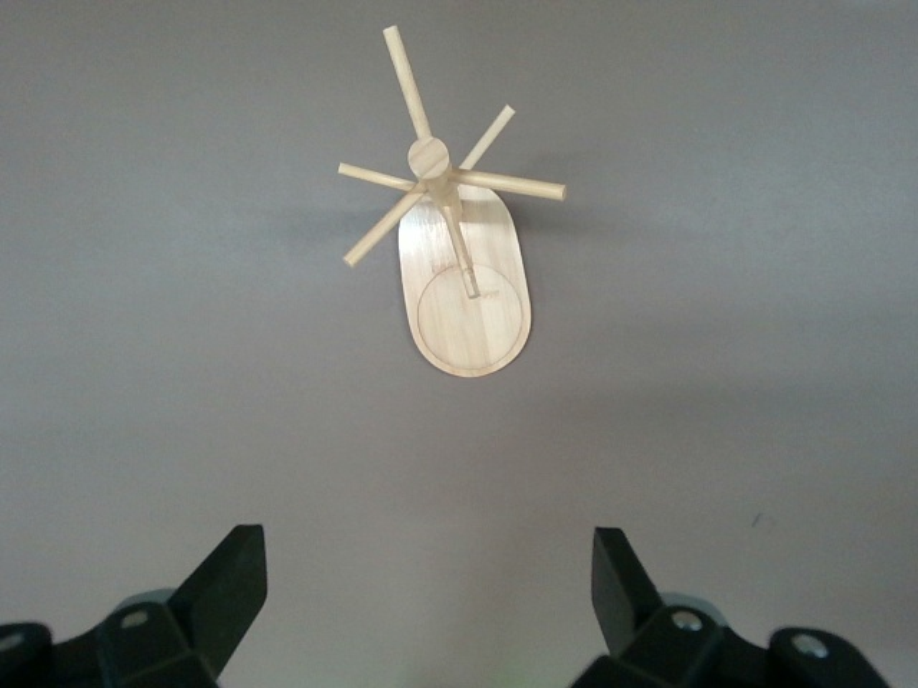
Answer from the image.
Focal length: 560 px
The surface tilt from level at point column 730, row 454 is 0 deg.
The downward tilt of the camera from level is 82 deg.
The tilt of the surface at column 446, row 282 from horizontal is 1 deg.
